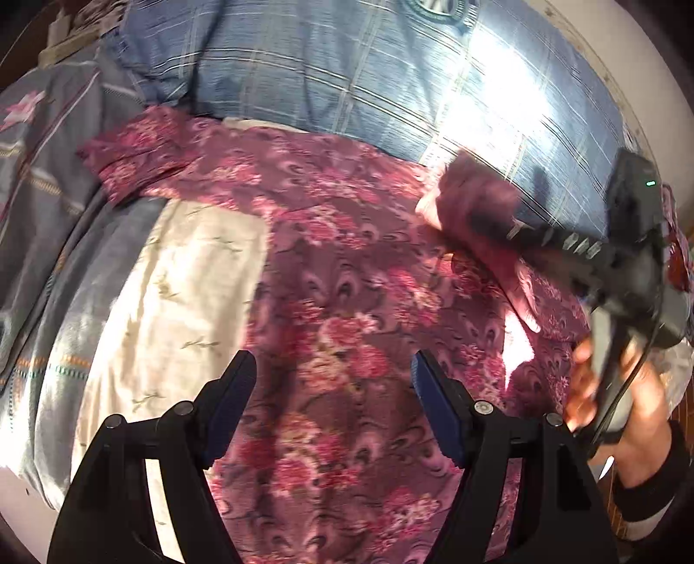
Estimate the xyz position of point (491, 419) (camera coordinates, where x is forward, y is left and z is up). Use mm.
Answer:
(63, -46, -40)

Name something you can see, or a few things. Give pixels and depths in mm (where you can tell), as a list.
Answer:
- purple-pink floral garment [330, 278]: 185 mm
- grey striped cover [48, 182]
- blue plaid quilt [347, 74]: 242 mm
- cream sheet [191, 278]: 158 mm

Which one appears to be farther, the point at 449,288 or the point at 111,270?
the point at 449,288

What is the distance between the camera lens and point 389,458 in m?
0.140

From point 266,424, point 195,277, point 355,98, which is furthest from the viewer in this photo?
point 355,98

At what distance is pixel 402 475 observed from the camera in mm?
136

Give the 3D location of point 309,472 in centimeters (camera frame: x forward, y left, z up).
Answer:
(12.1, 1.5, -10.4)

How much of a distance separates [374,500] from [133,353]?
0.561ft

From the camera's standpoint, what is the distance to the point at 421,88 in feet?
0.823

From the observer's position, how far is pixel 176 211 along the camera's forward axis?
18.2 cm

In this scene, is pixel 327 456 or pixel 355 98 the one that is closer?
pixel 327 456

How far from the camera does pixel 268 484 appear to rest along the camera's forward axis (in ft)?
0.361

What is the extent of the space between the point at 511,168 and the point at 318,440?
1.358 feet

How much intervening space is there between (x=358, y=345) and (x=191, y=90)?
350 mm

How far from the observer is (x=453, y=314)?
0.200m

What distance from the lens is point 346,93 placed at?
0.845ft

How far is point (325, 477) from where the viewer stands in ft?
0.402

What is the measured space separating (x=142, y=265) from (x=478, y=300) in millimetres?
269
